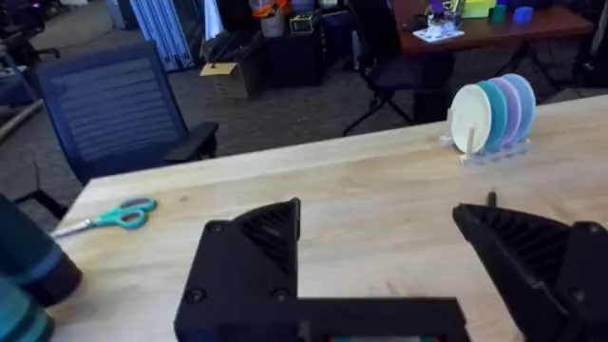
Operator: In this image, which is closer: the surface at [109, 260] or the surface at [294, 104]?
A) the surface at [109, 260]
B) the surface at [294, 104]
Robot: A
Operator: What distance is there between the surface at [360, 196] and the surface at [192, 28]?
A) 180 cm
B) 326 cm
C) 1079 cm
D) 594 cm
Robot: B
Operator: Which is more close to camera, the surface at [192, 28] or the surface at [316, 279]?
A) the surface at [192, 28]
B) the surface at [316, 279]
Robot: B
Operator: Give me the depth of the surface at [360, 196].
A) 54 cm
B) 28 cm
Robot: A
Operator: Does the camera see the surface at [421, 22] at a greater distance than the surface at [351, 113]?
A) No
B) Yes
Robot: A
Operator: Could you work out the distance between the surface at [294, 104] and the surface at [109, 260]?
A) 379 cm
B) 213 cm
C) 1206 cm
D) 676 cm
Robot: B
